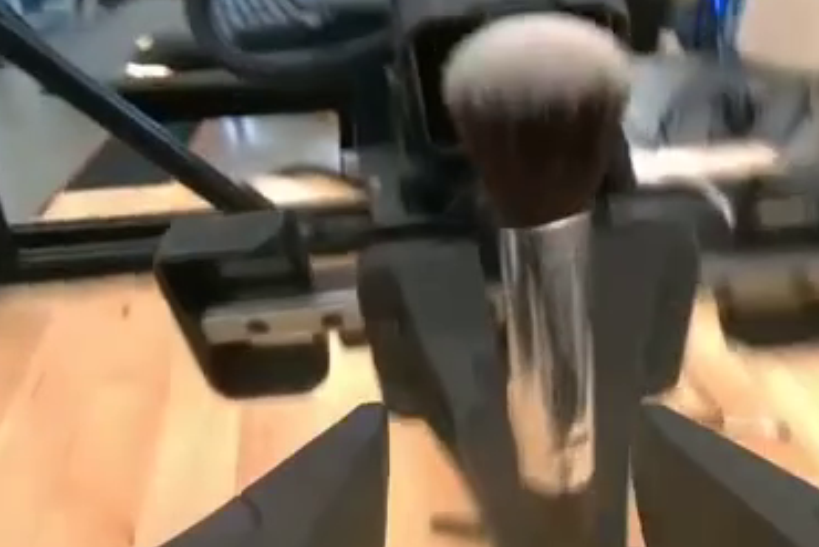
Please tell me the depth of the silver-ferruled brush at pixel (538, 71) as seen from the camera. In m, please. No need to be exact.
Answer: around 0.09 m
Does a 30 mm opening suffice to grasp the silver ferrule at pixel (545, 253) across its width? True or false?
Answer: true
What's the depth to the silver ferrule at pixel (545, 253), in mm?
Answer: around 106 mm
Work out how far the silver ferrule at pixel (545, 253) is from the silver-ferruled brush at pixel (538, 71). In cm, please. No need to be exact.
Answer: around 3 cm
